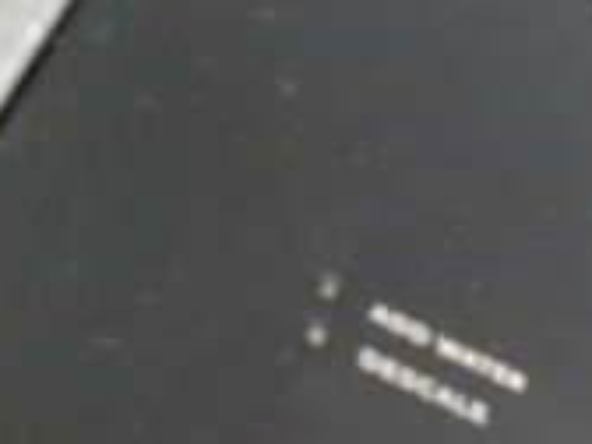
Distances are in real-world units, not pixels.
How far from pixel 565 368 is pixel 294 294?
2.6 cm

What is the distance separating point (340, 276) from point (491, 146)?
27 millimetres

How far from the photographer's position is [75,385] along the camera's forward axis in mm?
72

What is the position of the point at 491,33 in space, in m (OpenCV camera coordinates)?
(0.021, -0.020, 0.117)

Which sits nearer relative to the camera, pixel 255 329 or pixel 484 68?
pixel 255 329

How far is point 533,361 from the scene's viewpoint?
0.091 m

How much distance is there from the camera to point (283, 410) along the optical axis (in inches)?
3.07

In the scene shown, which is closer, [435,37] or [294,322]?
[294,322]

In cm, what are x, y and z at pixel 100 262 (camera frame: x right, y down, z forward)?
(-1.4, 0.3, 7.9)

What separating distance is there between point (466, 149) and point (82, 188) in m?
0.039

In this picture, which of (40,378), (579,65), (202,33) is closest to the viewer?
(40,378)

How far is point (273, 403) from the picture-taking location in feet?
0.256

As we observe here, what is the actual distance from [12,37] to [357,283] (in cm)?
3.4

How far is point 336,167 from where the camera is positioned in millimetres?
95

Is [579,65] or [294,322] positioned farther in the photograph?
[579,65]

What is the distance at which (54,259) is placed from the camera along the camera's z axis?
78 mm

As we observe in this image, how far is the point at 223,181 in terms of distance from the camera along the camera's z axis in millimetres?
88

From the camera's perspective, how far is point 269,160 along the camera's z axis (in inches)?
3.62

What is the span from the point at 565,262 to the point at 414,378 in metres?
0.024

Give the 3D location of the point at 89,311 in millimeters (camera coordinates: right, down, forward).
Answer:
(-14, 6, 76)

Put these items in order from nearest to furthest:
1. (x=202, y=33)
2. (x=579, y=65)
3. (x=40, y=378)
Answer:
(x=40, y=378) → (x=202, y=33) → (x=579, y=65)

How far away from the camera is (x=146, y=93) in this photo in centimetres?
9.0
